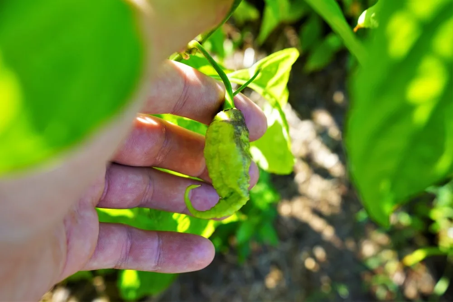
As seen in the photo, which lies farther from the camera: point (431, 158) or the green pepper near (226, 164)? the green pepper near (226, 164)
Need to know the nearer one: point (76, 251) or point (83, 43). point (83, 43)
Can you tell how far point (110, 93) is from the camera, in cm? ~15.4 centimetres
